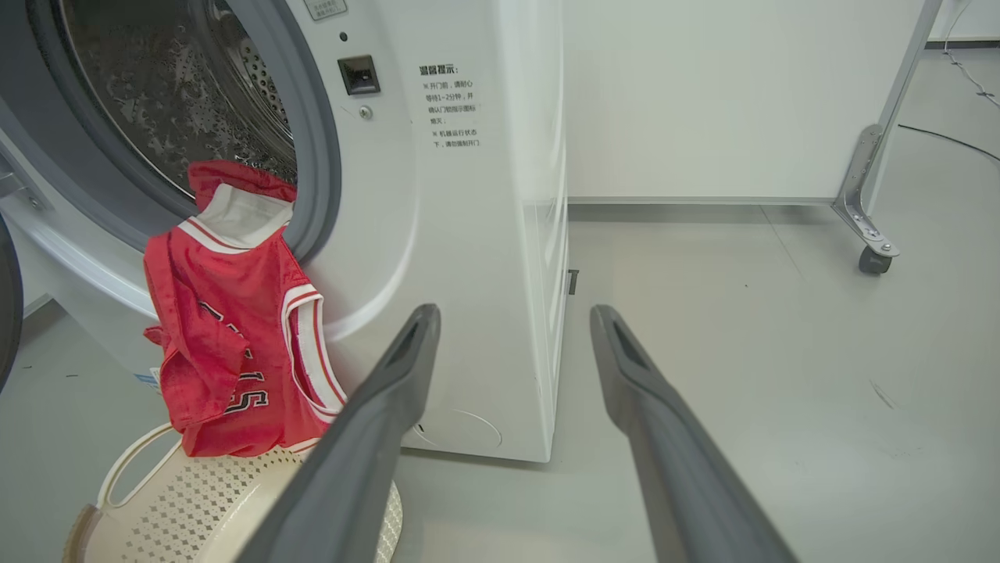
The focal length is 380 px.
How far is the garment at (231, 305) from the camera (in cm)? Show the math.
True size ≈ 33.6 cm
Endpoints: (198, 163), (265, 450)
Size in pixels = √((265 − 198)² + (450 − 163)²) = 295 px
Distance from the camera = focal length × true size / size in pixels = 380 × 33.6 / 295 = 43.3 cm
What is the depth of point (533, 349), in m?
0.345
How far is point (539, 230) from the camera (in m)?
0.337
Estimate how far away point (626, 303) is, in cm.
72.2
